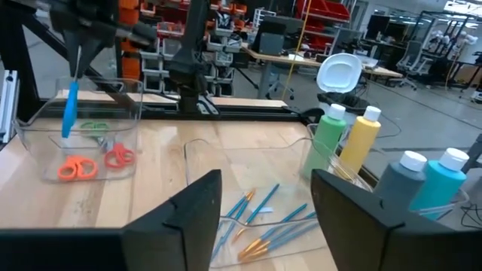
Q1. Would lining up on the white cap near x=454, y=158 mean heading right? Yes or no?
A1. yes

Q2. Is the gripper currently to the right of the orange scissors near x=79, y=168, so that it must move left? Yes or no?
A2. yes

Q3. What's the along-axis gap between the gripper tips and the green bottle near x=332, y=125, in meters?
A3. 0.342 meters from the fingertips.

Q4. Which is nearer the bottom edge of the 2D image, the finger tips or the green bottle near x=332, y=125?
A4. The finger tips are nearer the bottom of the 2D image than the green bottle near x=332, y=125.

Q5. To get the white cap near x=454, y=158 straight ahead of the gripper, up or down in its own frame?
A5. In the gripper's own frame, the vertical direction toward the white cap near x=454, y=158 is down.

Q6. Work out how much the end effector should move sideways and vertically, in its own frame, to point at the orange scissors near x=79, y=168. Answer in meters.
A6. Move 0.280 meters to the left and 0.134 meters down.

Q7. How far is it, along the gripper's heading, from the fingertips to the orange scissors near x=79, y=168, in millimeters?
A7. It's 257 millimeters.

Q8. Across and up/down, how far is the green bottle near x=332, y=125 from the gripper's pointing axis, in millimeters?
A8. In the gripper frame, pointing the fingers straight at the green bottle near x=332, y=125 calls for a shift of 160 millimeters to the right and 86 millimeters down.

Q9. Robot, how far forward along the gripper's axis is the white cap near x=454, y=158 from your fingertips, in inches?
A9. 8.8 inches ahead.

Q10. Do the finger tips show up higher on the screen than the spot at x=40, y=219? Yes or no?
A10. Yes.

